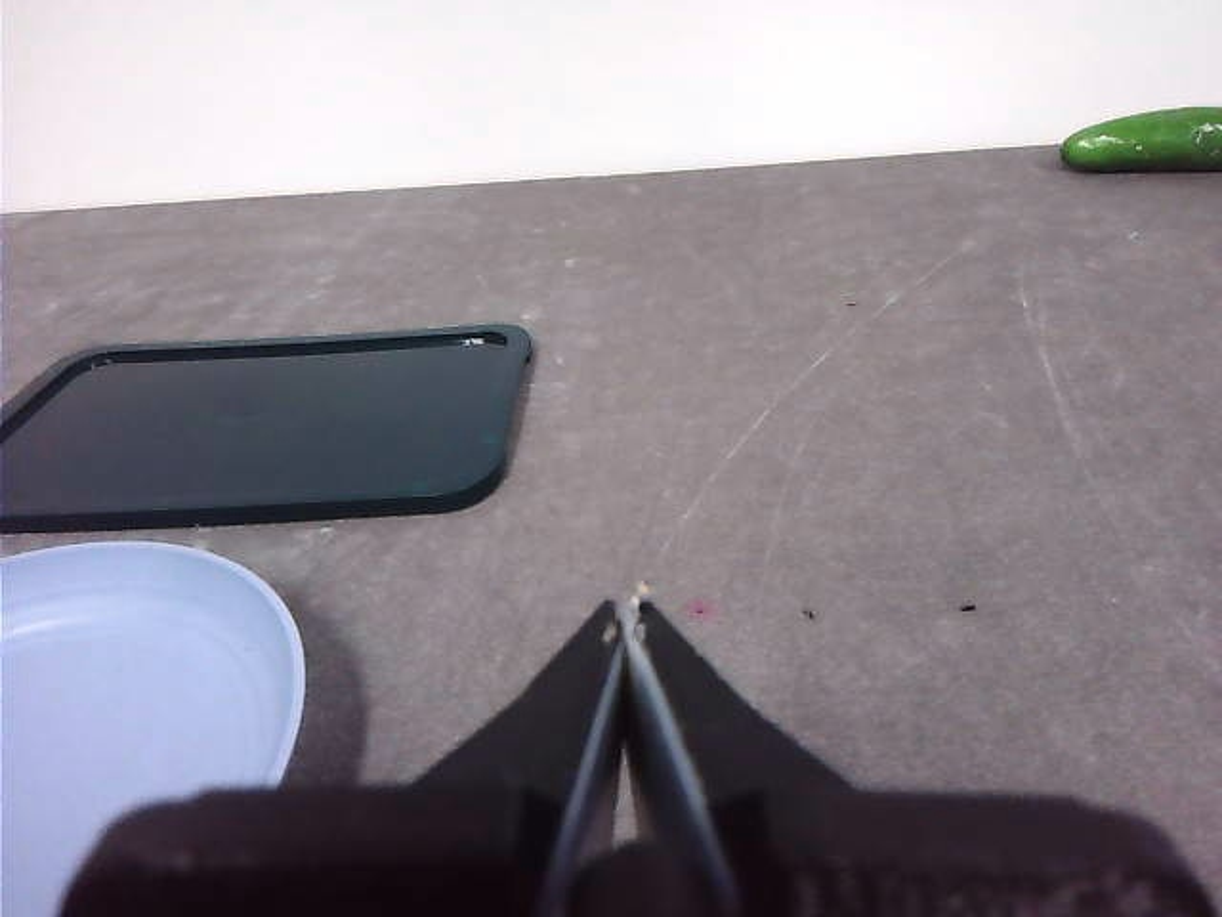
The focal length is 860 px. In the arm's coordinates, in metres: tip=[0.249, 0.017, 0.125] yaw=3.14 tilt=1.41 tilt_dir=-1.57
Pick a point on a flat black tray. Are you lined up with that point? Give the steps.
Flat black tray: pixel (266, 423)
Going straight down, the gripper lands: below the image
Gap right in the image: about -0.175 m
Gap up in the image: about 0.265 m
Image right, in the arm's axes = (cos(yaw), sin(yaw)) = (cos(3.14), sin(3.14)) = (-1.000, 0.002)
Image up, in the arm's axes = (-sin(yaw), cos(yaw)) = (-0.002, -1.000)
Move = gap right * image right + gap up * image up = -0.175 * (-1.000, 0.002) + 0.265 * (-0.002, -1.000) = (0.174, -0.265) m
Goal = tip + move = (0.249, 0.017) + (0.174, -0.265) = (0.423, -0.248) m
Length of the move = sqrt(0.174^2 + (-0.265)^2) = 0.317 m
Lined up (within 0.02 m)? 0.317 >= 0.02, so no
